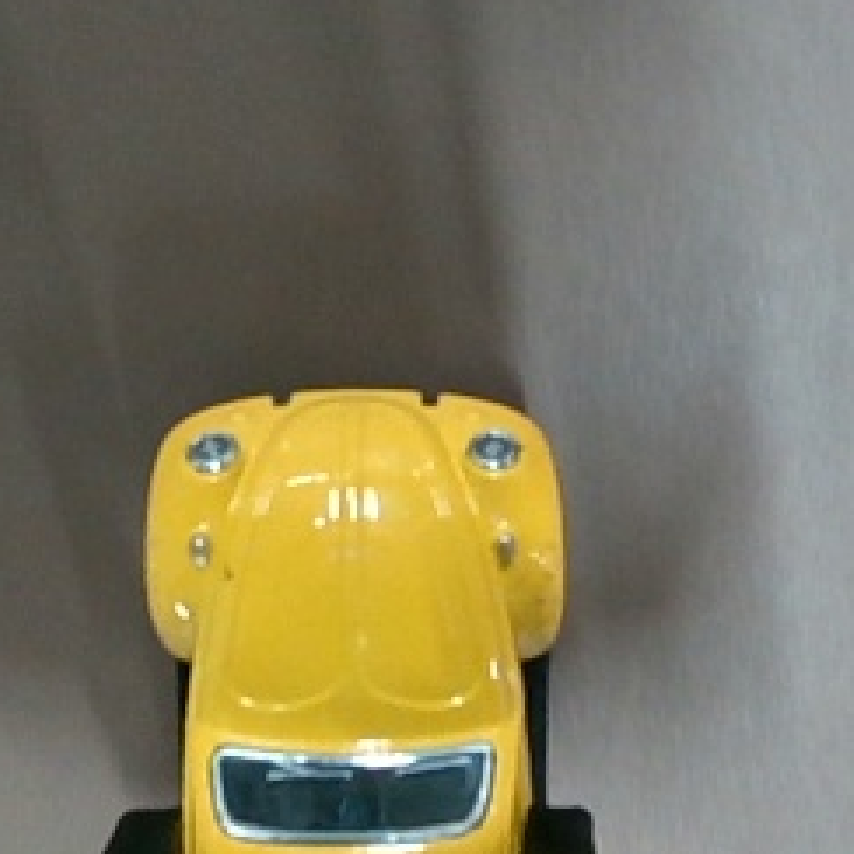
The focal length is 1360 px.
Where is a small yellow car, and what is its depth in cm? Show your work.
Location: (355, 547)
Endpoints: (183, 799), (530, 799)
Apparent size = 530 - 183 = 347 px
Actual size ≈ 3.4 cm
Distance = focal length * actual size / apparent size = 1360 * 3.4 / 347 = 13.3 cm
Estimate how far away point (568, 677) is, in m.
0.167
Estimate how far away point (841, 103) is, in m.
0.151
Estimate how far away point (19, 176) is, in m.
0.154
